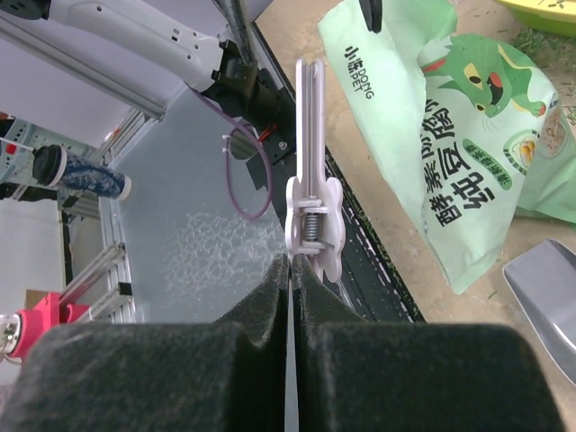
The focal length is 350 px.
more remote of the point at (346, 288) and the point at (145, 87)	the point at (145, 87)
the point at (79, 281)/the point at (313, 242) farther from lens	the point at (79, 281)
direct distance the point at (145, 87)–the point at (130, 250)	14.7 in
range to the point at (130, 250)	31.2 in
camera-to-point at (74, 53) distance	27.3 in
